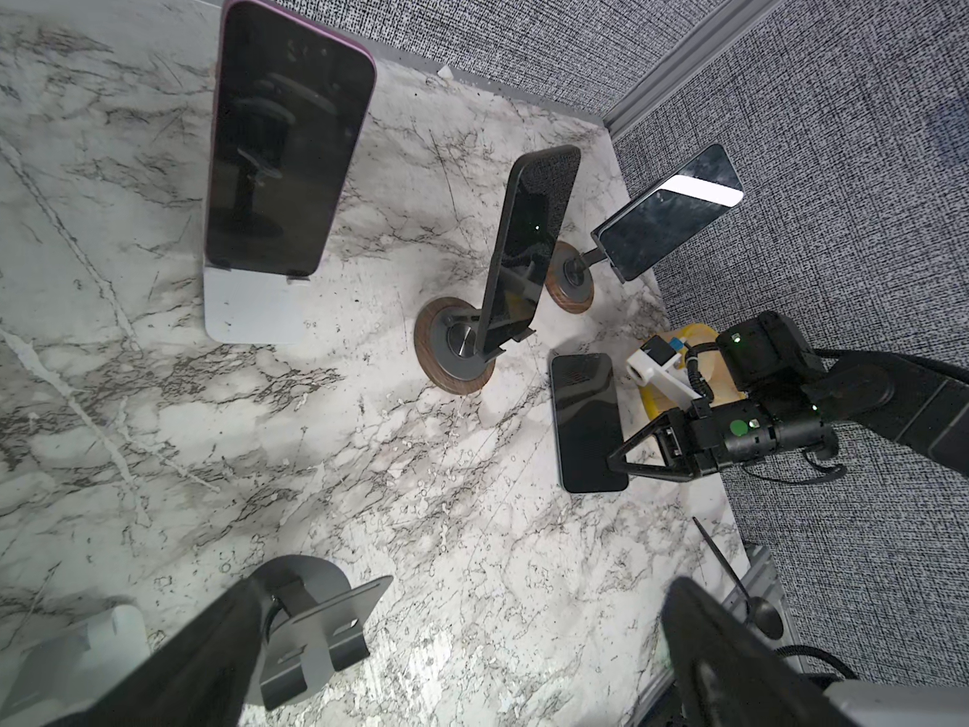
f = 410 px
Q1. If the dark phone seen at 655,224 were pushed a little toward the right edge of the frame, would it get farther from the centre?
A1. yes

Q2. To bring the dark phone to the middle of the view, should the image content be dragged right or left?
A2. left

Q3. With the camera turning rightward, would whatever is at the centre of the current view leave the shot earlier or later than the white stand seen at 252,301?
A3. later

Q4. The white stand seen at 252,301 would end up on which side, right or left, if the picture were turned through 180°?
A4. right

